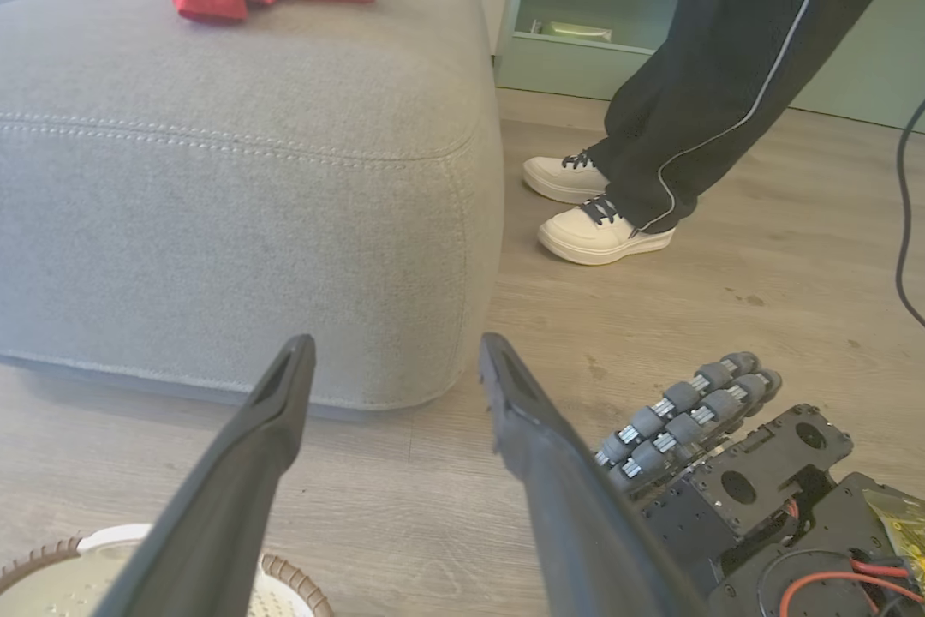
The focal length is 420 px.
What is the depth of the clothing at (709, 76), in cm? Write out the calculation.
Physical size ≈ 18.6 cm
Edges: (666, 40), (769, 128)
Size in pixels = √((769 − 666)² + (128 − 40)²) = 135 px
Distance = focal length × physical size / size in pixels = 420 × 18.6 / 135 = 57.9 cm
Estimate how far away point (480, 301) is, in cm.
33.9
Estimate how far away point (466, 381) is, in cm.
55.1
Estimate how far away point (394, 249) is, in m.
0.268
